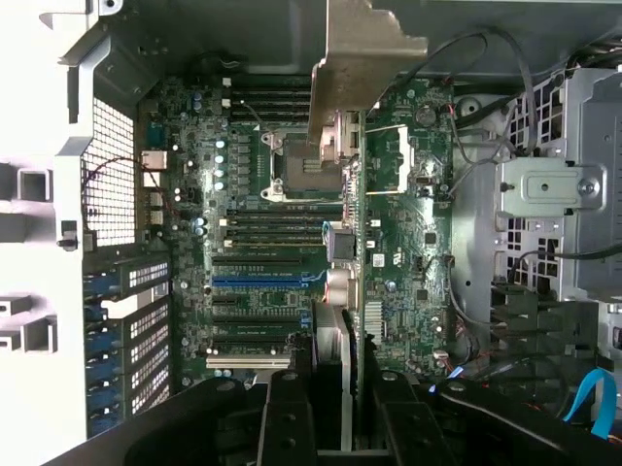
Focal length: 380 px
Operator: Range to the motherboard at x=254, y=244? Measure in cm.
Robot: 38.5
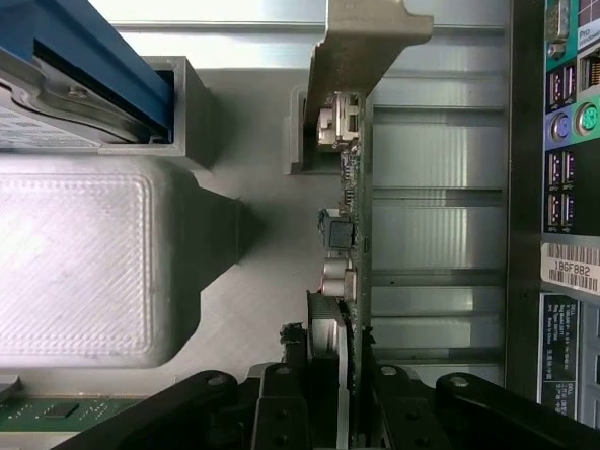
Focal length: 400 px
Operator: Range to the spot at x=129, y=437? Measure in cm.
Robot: 7.8
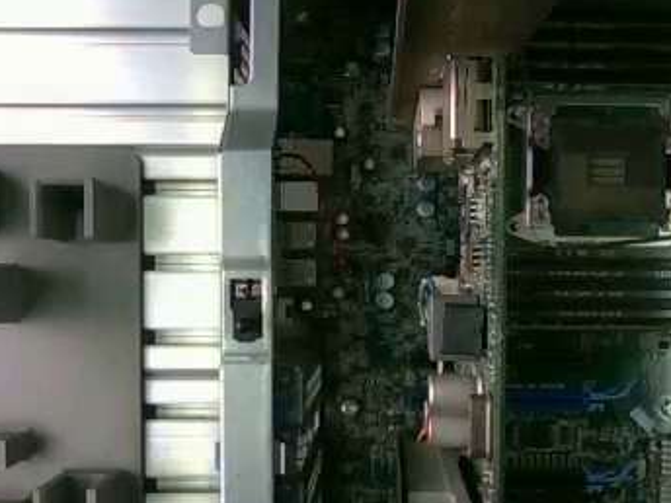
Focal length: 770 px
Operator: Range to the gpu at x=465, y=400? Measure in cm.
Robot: 13.8
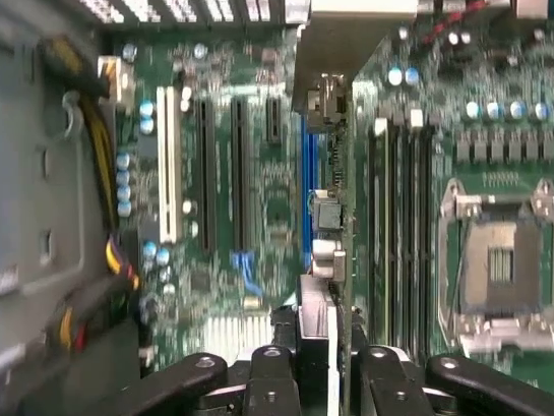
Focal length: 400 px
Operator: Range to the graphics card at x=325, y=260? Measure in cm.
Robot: 13.1
